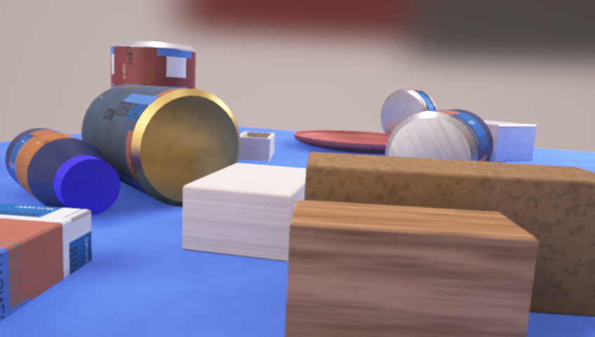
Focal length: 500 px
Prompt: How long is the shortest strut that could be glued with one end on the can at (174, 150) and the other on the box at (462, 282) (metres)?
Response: 0.15 m.

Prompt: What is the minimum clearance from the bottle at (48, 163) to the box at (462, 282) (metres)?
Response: 0.13 m.

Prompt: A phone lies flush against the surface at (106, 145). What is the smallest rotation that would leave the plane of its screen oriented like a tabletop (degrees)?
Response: 87 degrees.

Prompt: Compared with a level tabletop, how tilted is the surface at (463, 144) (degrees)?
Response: 90 degrees.

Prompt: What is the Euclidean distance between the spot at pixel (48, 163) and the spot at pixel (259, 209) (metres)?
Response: 0.13 m.

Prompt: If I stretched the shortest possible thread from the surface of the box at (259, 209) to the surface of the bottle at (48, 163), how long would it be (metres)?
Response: 0.05 m.

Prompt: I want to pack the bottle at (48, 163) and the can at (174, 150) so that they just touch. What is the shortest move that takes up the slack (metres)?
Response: 0.01 m.

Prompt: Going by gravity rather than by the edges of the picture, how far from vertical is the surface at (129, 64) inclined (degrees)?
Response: 0 degrees.

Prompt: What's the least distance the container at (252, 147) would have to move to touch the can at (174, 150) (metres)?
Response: 0.12 m.

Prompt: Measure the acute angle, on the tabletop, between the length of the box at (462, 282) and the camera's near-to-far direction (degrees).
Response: 87 degrees.

